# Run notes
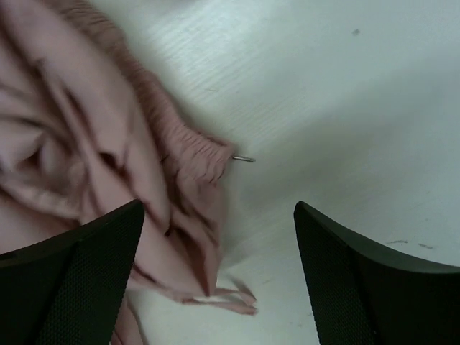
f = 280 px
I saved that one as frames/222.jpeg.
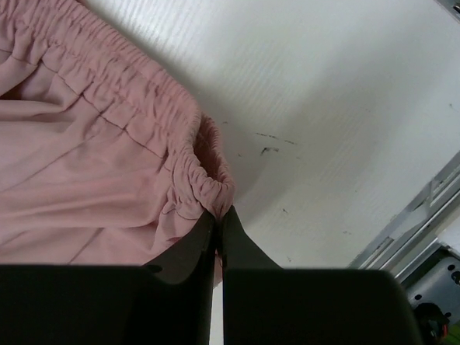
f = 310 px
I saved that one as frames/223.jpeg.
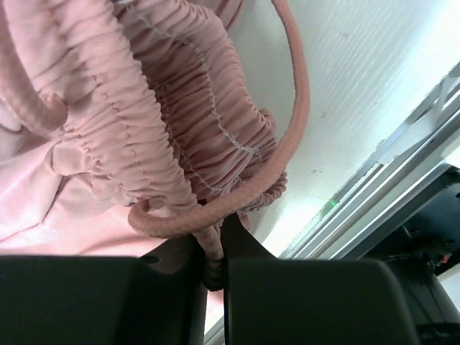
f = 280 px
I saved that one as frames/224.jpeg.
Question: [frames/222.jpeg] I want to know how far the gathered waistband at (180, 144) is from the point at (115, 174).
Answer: I get 4.7 centimetres.

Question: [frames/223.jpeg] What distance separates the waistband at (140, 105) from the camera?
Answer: 20.8 centimetres.

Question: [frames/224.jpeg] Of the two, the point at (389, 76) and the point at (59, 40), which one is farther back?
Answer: The point at (389, 76) is more distant.

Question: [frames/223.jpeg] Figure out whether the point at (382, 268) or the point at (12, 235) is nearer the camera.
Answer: Should be the point at (12, 235).

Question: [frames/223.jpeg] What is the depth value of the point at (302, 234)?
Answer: 26.3 centimetres from the camera.

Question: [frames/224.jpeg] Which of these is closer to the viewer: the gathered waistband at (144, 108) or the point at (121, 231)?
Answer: The gathered waistband at (144, 108) is in front.

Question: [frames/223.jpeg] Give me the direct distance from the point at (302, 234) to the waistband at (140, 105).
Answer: I'd say 16.7 centimetres.

